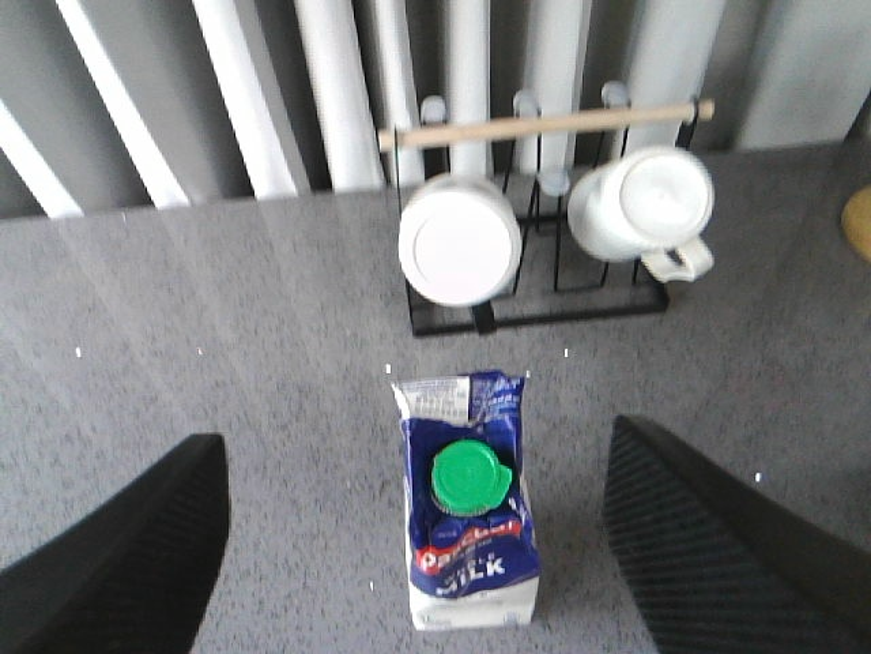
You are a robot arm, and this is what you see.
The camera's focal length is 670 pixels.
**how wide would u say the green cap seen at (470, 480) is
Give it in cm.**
Approx. 3.5 cm

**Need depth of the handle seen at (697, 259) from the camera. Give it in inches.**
Approx. 19.5 in

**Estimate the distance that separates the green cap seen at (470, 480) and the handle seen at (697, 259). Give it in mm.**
Approx. 285 mm

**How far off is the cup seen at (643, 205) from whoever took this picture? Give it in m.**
Approx. 0.486 m

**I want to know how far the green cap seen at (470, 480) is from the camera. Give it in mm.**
Approx. 303 mm

